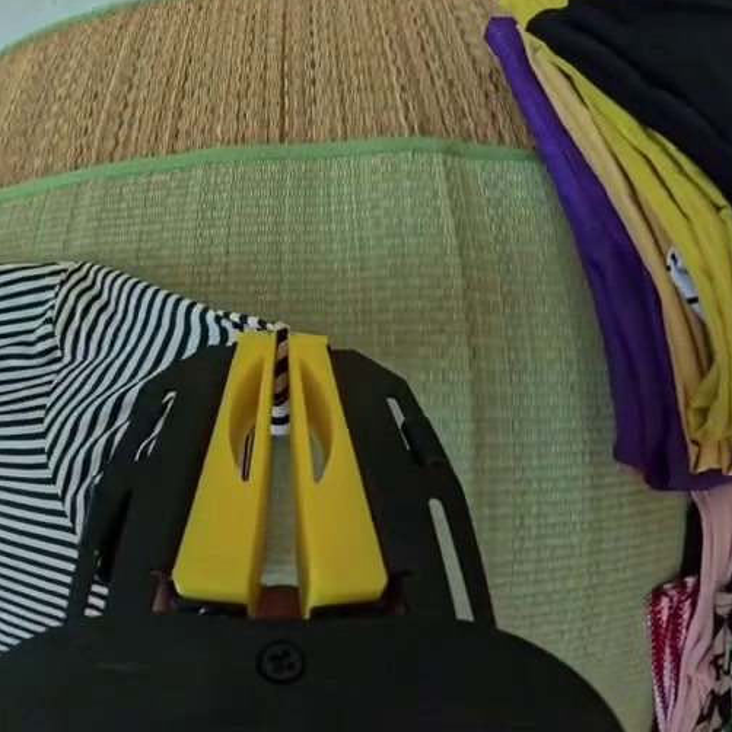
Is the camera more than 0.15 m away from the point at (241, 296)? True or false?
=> True
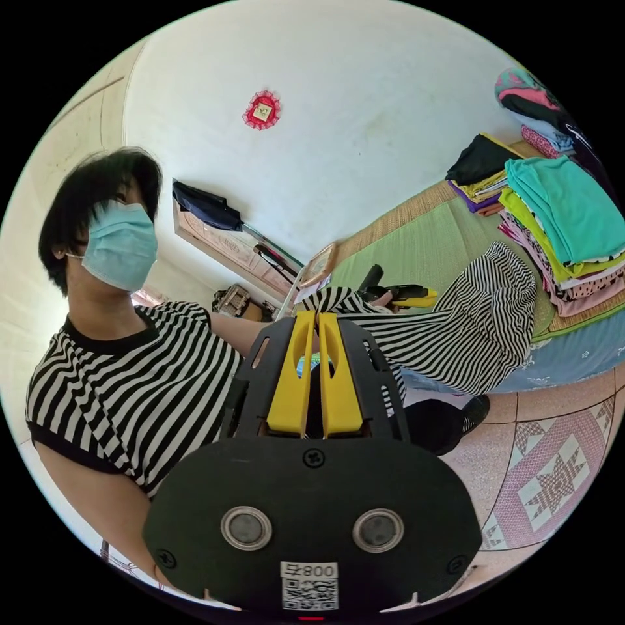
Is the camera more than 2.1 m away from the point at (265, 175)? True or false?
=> False
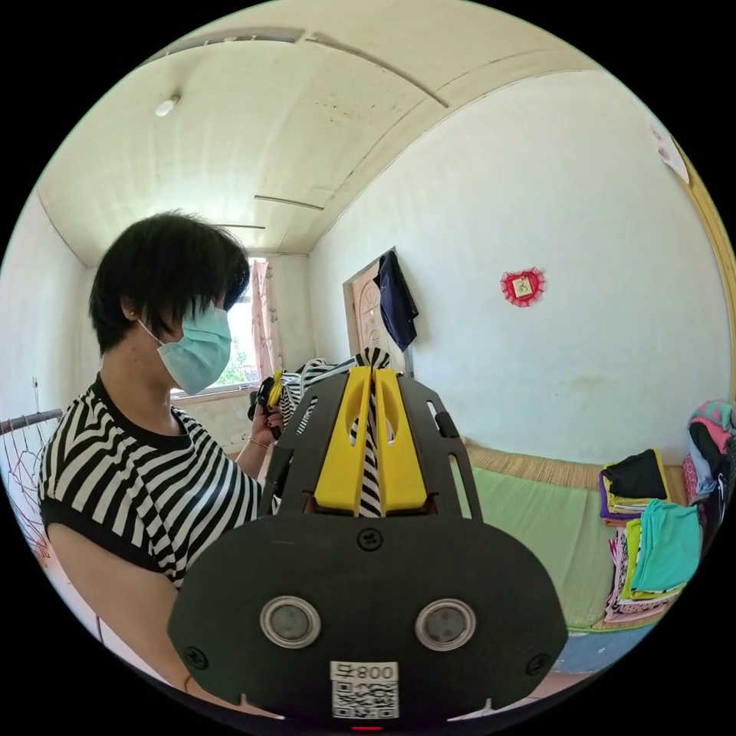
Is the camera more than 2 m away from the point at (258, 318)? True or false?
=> True
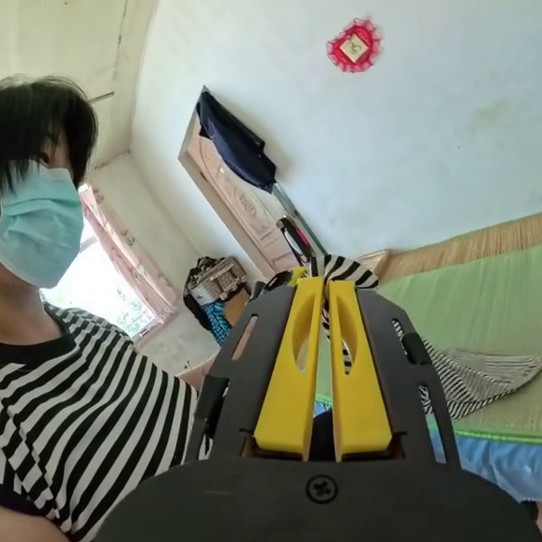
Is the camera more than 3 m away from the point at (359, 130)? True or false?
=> False
